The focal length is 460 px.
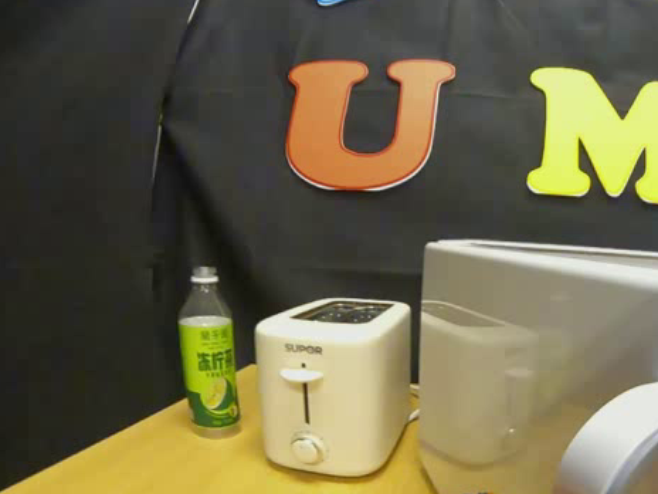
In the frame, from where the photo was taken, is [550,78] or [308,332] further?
[550,78]

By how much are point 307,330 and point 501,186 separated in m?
0.496

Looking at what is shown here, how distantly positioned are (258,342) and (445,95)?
23.68 inches

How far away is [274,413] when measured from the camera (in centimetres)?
38.9

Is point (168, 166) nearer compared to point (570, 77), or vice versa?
point (570, 77)

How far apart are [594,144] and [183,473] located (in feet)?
2.681

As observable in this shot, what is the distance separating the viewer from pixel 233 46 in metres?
0.842

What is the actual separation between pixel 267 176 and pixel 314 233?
0.147 meters

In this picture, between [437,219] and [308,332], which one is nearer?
[308,332]

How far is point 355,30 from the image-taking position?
81.4 centimetres

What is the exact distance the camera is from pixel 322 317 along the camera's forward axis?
0.451 metres

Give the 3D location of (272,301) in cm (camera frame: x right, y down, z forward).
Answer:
(-10.2, 10.6, 80.1)

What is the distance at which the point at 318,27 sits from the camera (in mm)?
829

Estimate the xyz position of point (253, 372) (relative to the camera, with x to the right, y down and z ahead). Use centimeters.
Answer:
(-13.2, 22.1, 70.8)

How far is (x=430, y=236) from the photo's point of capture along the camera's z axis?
74.7cm

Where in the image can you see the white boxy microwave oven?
(621, 406)

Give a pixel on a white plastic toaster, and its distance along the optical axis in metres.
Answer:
[332, 385], 0.370 metres

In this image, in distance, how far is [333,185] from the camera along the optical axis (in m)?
0.790

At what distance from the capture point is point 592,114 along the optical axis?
68.5cm

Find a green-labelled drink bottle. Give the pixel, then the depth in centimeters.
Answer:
(206, 355), 45.3 centimeters
